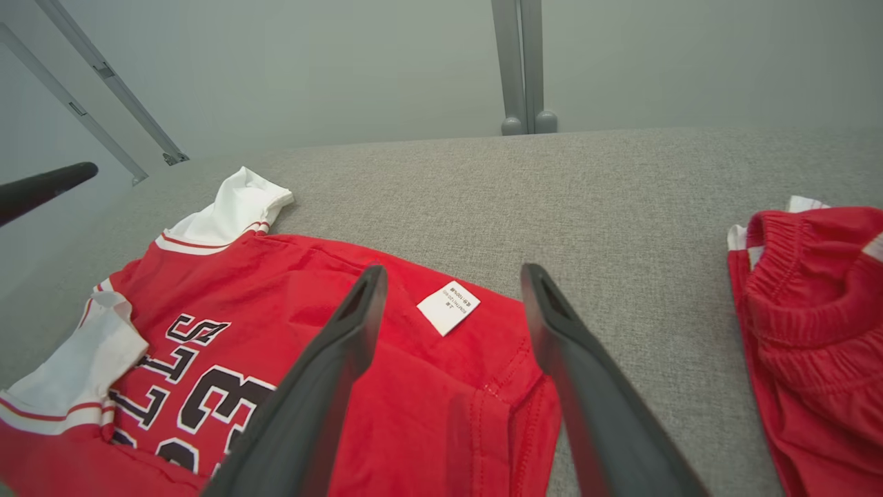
If pixel size alone were used to judge real size, would that method overestimate or underestimate the grey post at x=534, y=63 relative to the small white label at x=449, y=307?
underestimate

Tapping the red shorts at x=813, y=310 on its right edge sends it which way, toward the centre or away from the centre of the image?
toward the centre

Which of the small white label at x=449, y=307 or the grey post at x=534, y=63 would a ball rolled straight from the camera at constant speed take longer to hit, if aimed at each in turn?
the grey post

